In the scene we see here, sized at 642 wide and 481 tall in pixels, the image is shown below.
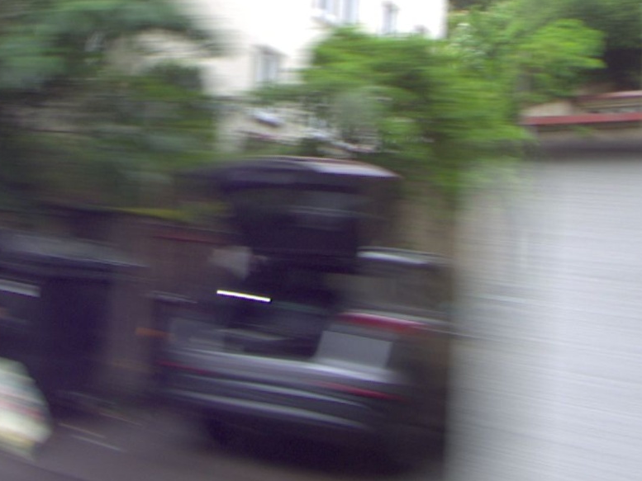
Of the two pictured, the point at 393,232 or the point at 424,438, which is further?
the point at 393,232

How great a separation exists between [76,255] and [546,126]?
18513 millimetres

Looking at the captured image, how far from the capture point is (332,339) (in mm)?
5853

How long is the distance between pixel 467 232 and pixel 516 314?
48.2ft

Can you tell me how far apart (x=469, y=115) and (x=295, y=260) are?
7509 millimetres

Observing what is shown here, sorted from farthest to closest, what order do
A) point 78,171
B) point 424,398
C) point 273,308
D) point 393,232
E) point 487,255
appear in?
1. point 487,255
2. point 393,232
3. point 78,171
4. point 273,308
5. point 424,398

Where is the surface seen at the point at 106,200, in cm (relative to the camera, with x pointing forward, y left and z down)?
(834, 224, -40)

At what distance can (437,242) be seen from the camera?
54.5 feet

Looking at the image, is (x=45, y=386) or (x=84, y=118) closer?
(x=45, y=386)

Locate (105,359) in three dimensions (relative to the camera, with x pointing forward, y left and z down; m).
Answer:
(6.40, 1.73, 0.93)

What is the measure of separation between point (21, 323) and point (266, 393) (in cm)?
184

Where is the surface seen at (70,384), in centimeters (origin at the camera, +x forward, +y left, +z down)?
(604, 191, 108)

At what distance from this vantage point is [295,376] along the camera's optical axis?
209 inches

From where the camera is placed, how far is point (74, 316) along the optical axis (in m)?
6.01

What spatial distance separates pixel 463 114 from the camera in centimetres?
1341

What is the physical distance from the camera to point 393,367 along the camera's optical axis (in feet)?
17.5

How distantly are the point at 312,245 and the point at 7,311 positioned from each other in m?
2.28

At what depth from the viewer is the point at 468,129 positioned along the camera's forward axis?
12945mm

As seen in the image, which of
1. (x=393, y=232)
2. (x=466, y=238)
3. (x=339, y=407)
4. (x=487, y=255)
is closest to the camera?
(x=339, y=407)

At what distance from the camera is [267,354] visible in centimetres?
583

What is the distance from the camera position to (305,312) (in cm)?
658

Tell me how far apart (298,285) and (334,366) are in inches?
68.3
